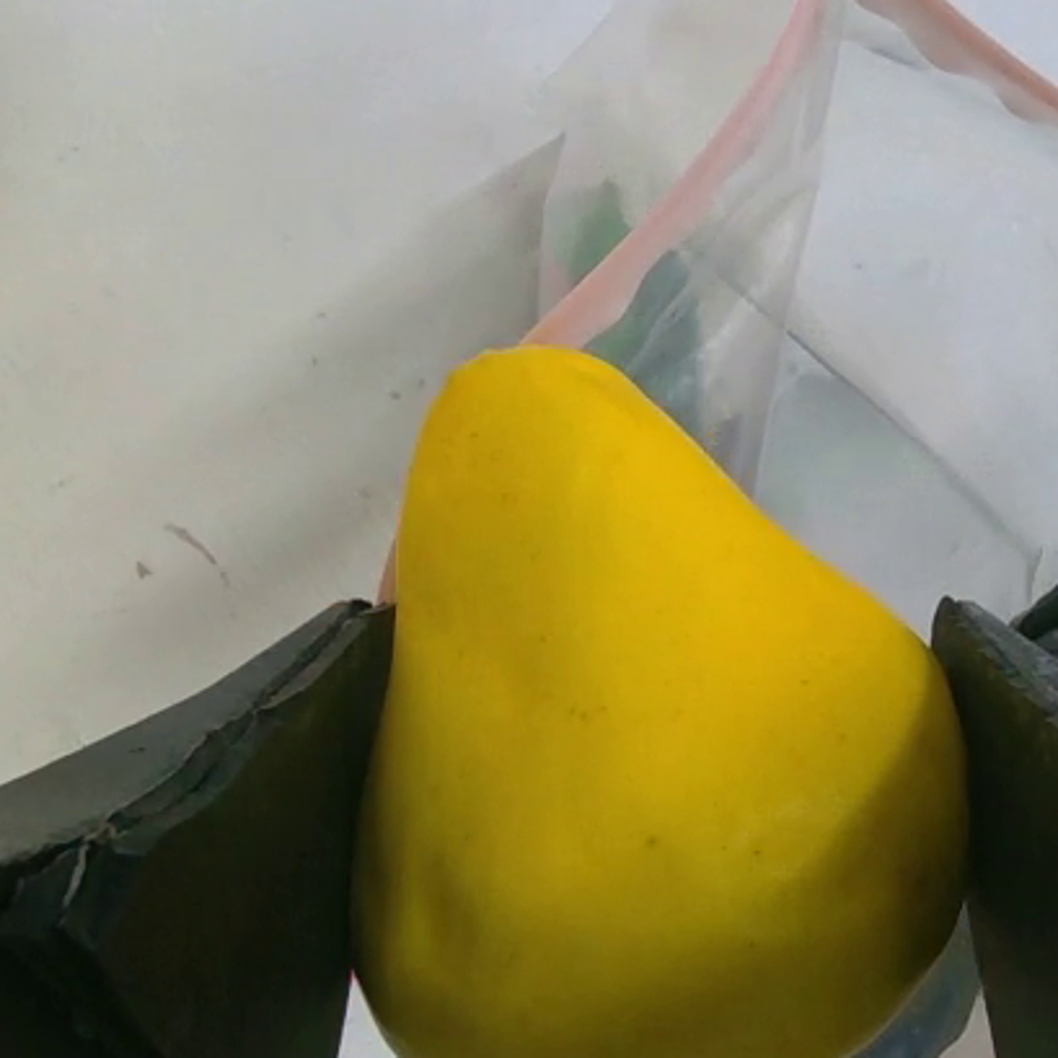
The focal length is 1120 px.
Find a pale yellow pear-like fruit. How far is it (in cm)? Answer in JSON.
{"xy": [668, 813], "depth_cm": 10.9}
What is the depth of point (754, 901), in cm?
10.8
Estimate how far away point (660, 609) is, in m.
0.119
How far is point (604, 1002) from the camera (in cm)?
10.5
